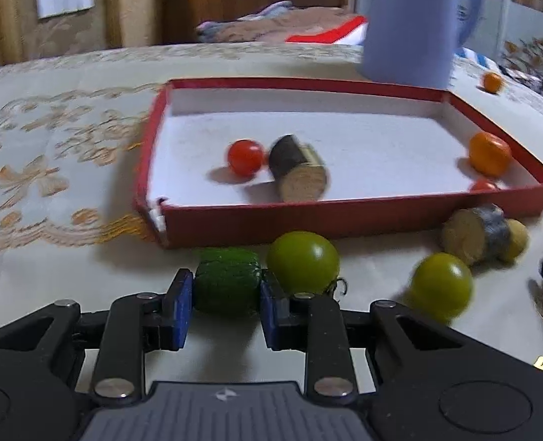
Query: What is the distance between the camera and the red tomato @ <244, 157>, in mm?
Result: 250 millimetres
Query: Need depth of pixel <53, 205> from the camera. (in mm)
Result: 217 millimetres
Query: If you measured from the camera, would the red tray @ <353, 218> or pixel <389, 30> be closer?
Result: the red tray @ <353, 218>
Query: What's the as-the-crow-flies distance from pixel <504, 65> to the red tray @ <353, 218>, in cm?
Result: 373.2 centimetres
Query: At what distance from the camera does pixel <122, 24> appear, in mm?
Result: 976 millimetres
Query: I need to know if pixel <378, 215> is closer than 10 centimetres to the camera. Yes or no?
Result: no
